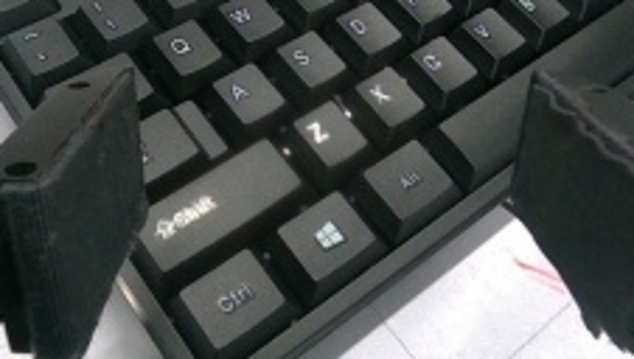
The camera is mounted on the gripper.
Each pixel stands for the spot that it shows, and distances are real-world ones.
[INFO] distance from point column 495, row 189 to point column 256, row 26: 0.070 meters
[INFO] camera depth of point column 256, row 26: 0.151 meters
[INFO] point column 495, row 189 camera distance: 0.146 meters
